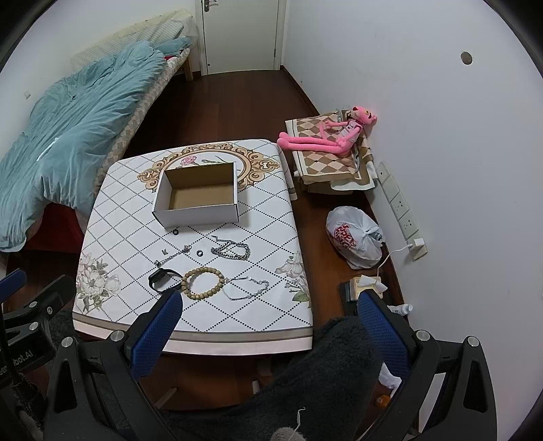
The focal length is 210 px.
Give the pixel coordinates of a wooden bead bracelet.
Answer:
(203, 282)

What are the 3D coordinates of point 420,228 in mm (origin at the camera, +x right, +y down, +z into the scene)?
(552, -9, 625)

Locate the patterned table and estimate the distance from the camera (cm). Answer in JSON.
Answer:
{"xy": [272, 221], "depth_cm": 46.7}

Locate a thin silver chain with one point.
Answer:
(246,287)

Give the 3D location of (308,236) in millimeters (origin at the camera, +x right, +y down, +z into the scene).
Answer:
(177, 26, 951)

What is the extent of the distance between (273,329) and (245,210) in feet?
0.88

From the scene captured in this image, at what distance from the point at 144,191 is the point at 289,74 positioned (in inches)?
82.02

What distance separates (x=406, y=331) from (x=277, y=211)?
1.390ft

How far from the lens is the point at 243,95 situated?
1588 millimetres

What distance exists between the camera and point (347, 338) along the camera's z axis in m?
0.31

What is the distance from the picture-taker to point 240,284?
0.40 meters

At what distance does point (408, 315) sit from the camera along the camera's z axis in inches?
27.40

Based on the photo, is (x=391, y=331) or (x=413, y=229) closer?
(x=391, y=331)

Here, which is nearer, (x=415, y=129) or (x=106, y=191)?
(x=106, y=191)

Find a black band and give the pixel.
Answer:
(162, 279)

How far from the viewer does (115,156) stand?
23.66 inches

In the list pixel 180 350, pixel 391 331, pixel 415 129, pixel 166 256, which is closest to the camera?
pixel 391 331

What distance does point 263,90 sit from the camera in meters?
1.66

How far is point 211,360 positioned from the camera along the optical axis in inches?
26.48

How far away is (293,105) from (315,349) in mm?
1763

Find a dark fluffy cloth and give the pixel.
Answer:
[322,373]

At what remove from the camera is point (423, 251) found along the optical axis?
0.62 metres

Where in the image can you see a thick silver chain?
(231, 252)
